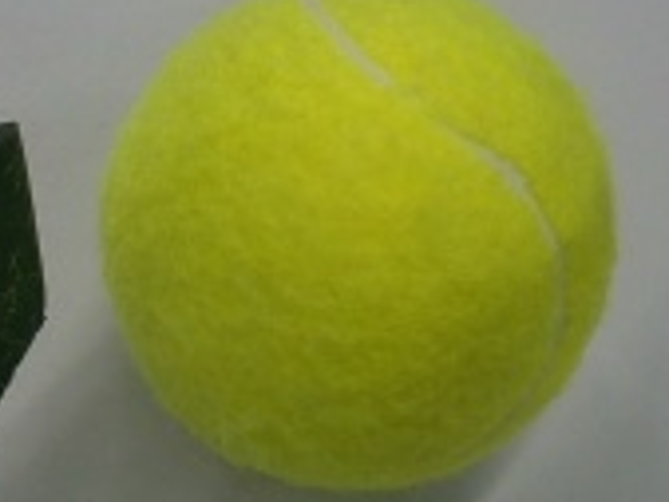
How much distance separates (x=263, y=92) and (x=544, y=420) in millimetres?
83

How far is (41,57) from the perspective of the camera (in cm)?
15.4

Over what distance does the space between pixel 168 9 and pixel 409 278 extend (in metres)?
0.099

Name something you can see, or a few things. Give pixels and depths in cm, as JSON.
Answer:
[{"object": "ball", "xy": [358, 231], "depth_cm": 8.5}]

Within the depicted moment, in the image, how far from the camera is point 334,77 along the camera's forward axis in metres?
0.088

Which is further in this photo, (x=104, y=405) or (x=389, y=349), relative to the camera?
(x=104, y=405)

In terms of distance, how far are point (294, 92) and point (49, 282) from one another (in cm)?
6.9

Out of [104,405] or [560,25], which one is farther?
[560,25]

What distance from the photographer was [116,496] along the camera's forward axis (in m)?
0.127

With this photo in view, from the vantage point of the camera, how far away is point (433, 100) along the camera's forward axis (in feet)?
0.290

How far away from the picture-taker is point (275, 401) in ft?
0.298

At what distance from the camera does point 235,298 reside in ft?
0.288

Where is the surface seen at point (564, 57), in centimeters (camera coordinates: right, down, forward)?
(4.7, -4.0, 17.5)

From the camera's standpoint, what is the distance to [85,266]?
0.140 meters

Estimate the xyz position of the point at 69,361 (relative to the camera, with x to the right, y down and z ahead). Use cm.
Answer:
(-4.1, 1.7, 13.4)

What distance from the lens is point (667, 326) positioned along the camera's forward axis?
15.6 centimetres

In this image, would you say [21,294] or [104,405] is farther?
[104,405]
